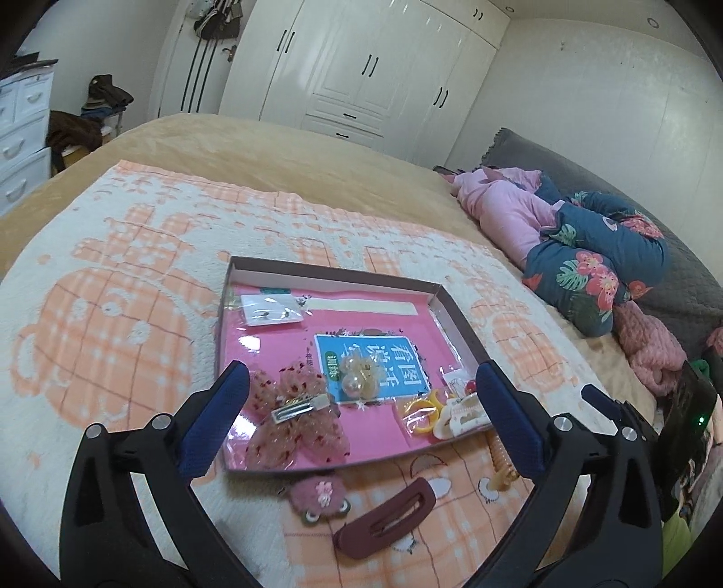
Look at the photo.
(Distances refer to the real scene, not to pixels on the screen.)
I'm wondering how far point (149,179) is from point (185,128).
The real-world distance between point (185,128) and point (149,179) is approximately 62.0 cm.

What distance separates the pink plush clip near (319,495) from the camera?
Judging by eye, the pink plush clip near (319,495) is 14.4 cm from the camera.

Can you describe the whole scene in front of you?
I see a bed covered with a white-and-orange patterned blanket, with a shallow pink-lined box of hair accessories and small packets on it. A maroon hair clip and a fuzzy pink clip lie just outside the box. White cabinets stand in the background, and bedding is piled by a grey headboard on the right.

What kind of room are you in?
A bedroom

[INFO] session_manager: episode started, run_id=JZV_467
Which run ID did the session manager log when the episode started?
The logged run ID is JZV_467.

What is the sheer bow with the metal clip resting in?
The shallow box

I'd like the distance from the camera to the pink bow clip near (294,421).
The distance between the lens and the pink bow clip near (294,421) is 18.7 cm.

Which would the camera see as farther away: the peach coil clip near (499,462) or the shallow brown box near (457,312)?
In terms of distance to the camera, between the peach coil clip near (499,462) and the shallow brown box near (457,312) the larger belongs to the shallow brown box.

